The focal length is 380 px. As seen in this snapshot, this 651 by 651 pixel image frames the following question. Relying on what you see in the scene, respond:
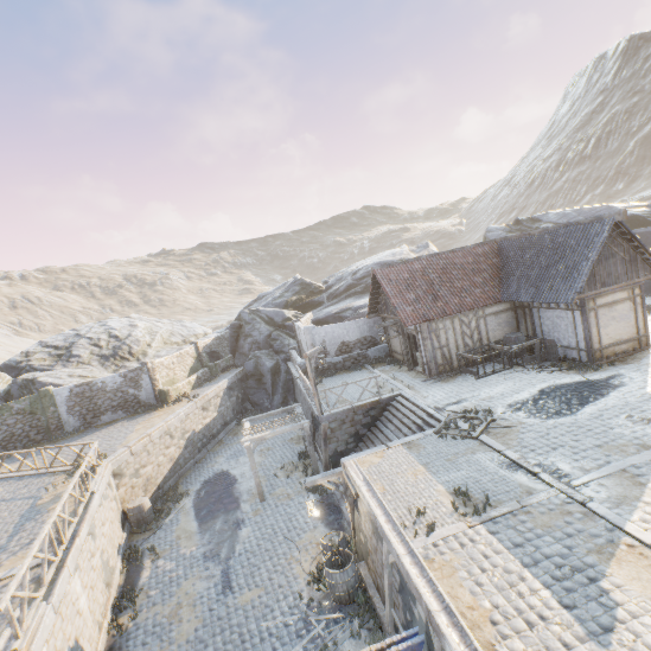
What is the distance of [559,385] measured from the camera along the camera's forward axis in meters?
14.9

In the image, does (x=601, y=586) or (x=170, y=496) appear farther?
(x=170, y=496)

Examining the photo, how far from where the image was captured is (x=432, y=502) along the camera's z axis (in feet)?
32.4

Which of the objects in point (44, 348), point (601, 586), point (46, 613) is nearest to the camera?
point (601, 586)

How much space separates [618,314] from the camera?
1607 cm

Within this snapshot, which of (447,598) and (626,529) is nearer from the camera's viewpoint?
(447,598)

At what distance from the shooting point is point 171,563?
14.9 meters

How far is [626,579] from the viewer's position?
262 inches

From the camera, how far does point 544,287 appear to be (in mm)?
16893

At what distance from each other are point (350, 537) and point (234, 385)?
61.1 ft

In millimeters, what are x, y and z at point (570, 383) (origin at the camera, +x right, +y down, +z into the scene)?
(9623, 2284, 14896)

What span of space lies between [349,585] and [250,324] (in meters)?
25.2

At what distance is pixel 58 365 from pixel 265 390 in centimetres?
1630

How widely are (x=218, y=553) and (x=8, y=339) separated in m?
83.7

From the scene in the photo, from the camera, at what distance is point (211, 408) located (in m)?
26.5

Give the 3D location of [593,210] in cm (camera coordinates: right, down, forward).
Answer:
(2272, -974, 3206)

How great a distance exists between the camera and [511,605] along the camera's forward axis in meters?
6.67

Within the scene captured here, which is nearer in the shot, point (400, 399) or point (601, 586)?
point (601, 586)

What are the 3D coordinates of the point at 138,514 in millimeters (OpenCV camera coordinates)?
(-8685, 8740, 17682)

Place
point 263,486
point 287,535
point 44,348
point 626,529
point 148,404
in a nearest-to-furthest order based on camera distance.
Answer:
1. point 626,529
2. point 287,535
3. point 263,486
4. point 148,404
5. point 44,348

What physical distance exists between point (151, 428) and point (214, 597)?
10784 millimetres

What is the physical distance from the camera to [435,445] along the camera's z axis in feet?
41.6

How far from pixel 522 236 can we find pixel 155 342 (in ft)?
102
